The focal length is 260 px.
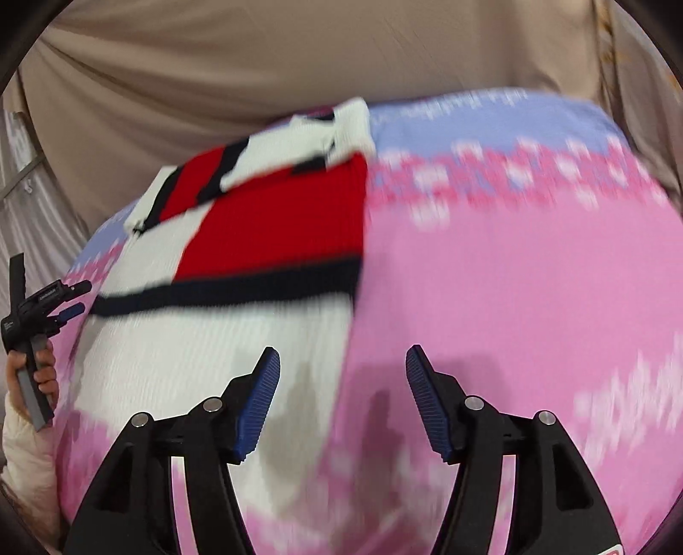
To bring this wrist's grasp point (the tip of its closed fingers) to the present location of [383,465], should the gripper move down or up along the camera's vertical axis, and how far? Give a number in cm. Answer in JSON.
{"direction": "down", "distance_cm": 6.2}

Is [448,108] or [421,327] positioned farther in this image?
[448,108]

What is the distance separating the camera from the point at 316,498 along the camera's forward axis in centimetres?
12.1

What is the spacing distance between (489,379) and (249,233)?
276 mm

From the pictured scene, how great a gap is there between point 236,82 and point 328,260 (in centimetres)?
45.9

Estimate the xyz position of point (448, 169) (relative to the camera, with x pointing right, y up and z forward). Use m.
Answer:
(0.118, 0.130, 0.253)

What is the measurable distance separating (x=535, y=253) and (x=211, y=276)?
31.4 cm

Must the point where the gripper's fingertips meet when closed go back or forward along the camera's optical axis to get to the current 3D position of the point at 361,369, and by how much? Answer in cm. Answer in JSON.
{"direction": "forward", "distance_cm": 3.6}

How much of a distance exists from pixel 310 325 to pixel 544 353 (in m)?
0.166

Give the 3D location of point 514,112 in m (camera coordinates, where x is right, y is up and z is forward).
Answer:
(0.278, 0.282, 0.288)

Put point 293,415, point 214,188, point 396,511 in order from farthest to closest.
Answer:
point 214,188
point 293,415
point 396,511

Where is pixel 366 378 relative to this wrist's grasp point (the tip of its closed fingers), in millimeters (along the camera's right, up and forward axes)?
(15, -20, 31)

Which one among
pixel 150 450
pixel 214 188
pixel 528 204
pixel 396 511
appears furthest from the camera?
pixel 214 188

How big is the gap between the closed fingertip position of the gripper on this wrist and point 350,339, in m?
0.053

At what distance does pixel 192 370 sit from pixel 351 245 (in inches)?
7.28

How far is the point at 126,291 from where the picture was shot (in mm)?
322

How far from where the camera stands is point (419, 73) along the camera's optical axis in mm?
362

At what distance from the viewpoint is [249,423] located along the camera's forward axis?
0.247ft

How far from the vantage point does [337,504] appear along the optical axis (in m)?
0.116

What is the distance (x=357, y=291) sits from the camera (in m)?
0.203

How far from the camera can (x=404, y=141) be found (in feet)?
1.010

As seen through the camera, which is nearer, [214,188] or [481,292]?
[481,292]

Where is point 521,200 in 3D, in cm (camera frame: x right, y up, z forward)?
(17.4, 8.5, 20.3)

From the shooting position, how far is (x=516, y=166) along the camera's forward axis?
231mm

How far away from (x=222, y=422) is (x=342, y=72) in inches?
21.39

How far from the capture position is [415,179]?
0.842ft
